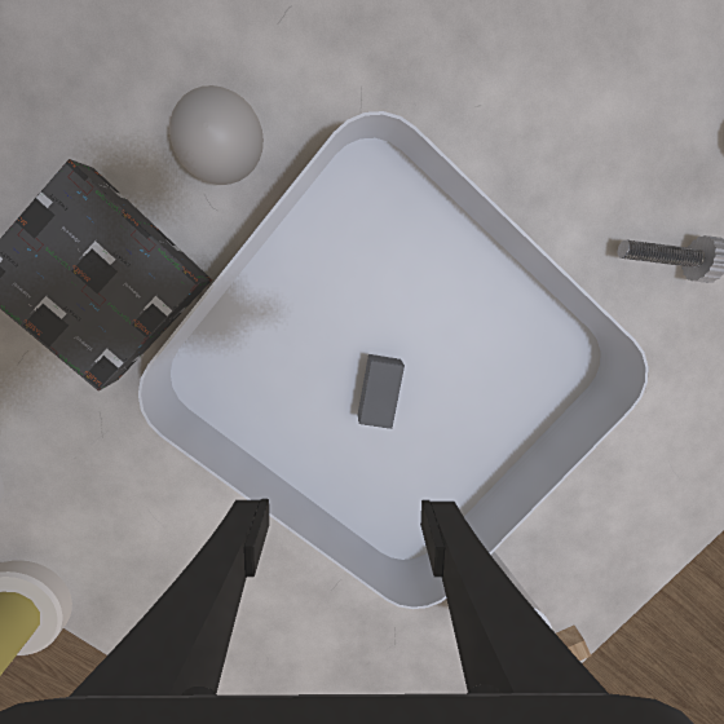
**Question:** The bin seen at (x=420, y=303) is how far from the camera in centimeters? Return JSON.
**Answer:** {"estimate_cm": 42.6}

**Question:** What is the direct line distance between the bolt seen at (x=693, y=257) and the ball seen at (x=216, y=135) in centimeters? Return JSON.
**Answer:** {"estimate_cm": 39.1}

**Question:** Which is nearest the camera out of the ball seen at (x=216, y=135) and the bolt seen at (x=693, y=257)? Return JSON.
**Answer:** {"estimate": "ball"}

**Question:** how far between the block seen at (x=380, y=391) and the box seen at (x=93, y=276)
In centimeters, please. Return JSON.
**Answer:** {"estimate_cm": 24.2}

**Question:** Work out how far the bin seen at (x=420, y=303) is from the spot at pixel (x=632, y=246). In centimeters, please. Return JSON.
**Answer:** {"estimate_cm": 18.0}

